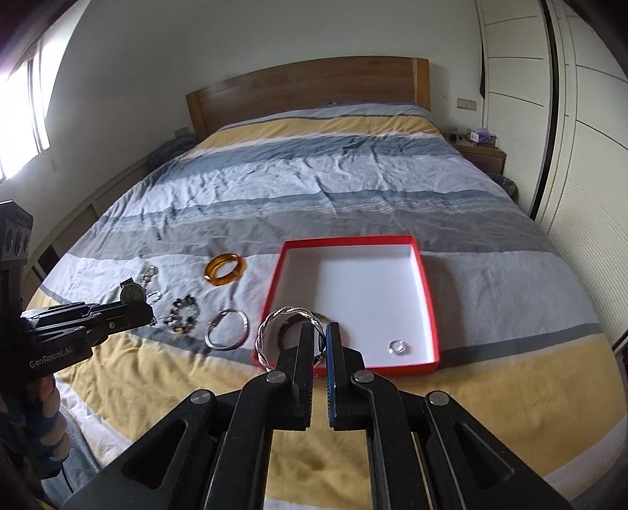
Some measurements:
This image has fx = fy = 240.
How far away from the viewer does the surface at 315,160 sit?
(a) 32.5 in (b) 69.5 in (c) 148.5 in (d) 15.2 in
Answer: (a) 32.5 in
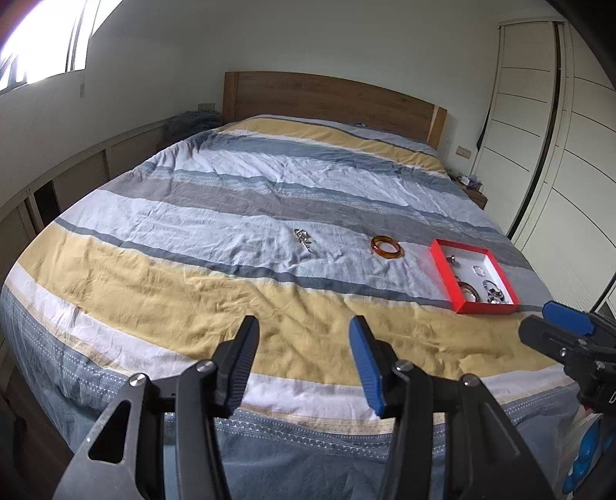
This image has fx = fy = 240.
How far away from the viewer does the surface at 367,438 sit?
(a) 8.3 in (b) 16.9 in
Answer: (a) 8.3 in
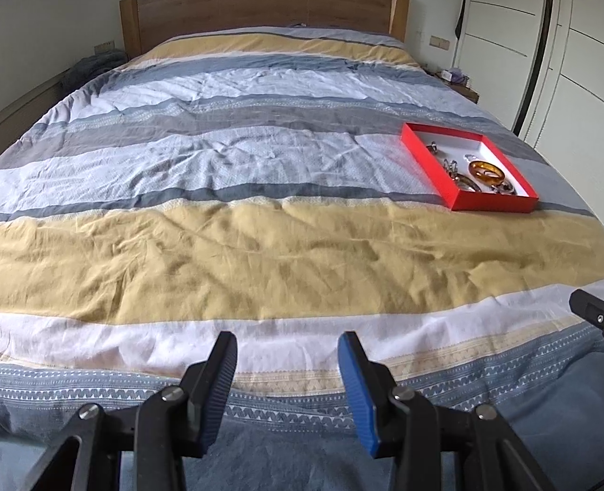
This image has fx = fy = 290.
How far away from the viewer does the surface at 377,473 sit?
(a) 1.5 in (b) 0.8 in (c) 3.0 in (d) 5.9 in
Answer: (d) 5.9 in
